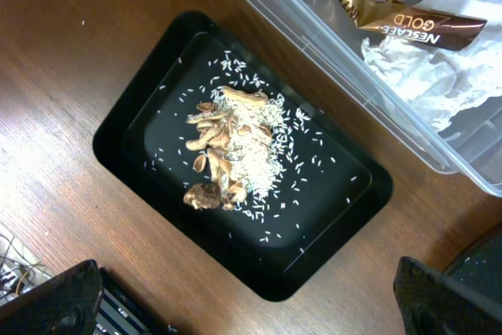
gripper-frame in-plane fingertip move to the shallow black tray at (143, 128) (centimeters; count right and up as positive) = (-12.3, -4.0)
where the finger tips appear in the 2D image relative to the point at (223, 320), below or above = above
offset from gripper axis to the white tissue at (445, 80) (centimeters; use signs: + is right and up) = (18.6, 2.2)
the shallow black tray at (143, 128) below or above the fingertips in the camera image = above
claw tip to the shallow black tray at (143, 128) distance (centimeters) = 29.1
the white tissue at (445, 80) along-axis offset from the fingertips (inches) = 8.8
